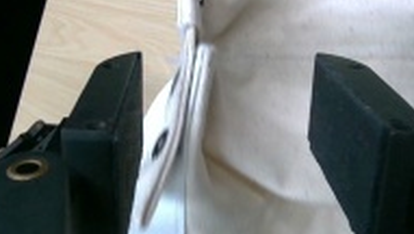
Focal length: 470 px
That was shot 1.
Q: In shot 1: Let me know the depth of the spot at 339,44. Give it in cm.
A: 17.7 cm
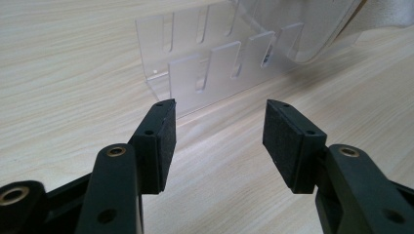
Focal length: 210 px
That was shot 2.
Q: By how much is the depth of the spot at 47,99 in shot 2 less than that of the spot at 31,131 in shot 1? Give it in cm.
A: 20.5 cm
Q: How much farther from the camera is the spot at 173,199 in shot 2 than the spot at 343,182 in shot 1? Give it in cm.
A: 6.5 cm
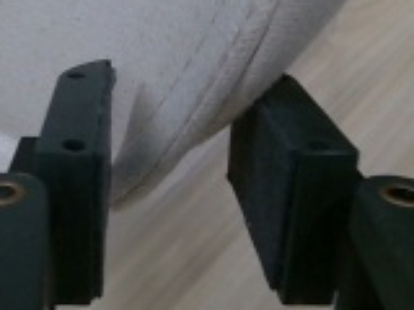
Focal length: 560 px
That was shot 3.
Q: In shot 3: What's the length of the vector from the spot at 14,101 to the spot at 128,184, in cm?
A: 6.8 cm
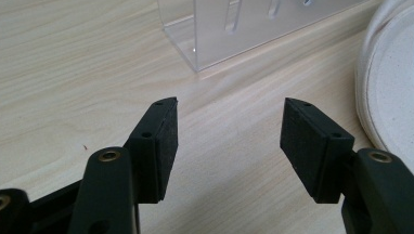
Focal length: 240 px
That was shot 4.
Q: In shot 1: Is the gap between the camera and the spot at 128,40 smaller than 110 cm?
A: yes
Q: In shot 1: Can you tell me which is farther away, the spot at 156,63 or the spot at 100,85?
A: the spot at 156,63
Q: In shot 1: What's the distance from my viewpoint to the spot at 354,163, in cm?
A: 8.5 cm
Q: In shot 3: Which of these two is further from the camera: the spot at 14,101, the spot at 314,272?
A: the spot at 14,101
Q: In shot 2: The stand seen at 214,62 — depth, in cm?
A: 17.2 cm
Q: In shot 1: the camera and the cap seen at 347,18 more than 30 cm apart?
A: no
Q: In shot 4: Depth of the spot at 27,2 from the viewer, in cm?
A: 23.1 cm
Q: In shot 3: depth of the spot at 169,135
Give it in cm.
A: 10.3 cm
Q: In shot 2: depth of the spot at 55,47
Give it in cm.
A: 25.1 cm
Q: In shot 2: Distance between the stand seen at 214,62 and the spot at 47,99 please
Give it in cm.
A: 16.6 cm
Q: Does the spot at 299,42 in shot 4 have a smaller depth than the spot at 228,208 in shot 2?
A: no
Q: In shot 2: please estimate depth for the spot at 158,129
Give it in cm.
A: 8.2 cm
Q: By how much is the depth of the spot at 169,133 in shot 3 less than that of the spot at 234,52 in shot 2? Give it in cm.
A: 7.3 cm
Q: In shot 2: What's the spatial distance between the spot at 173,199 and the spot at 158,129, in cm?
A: 9.4 cm
